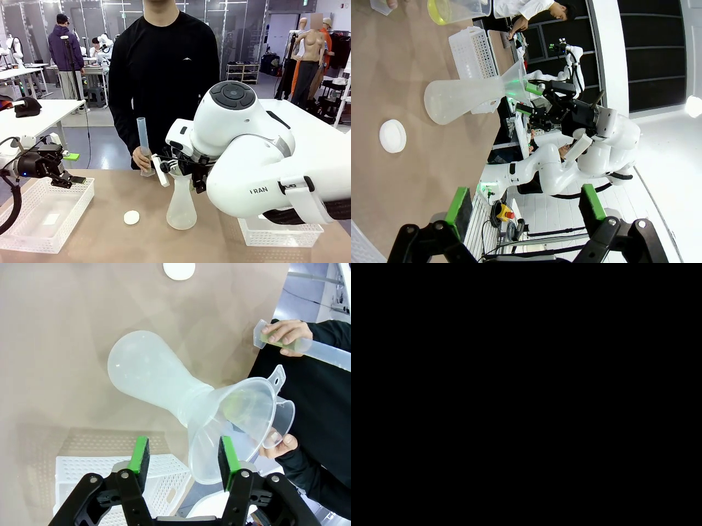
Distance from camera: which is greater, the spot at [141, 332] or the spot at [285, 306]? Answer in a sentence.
The farther one is the spot at [285, 306].

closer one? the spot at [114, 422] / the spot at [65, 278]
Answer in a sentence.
The spot at [65, 278] sits closer.

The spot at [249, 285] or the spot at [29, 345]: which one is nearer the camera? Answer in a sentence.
The spot at [29, 345] is closer to the camera.

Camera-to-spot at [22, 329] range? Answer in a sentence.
The camera is 0.196 m from the spot at [22, 329].

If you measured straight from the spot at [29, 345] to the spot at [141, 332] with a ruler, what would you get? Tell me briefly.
Close to 0.171 m.

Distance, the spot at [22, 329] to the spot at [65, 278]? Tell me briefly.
roughly 0.090 m

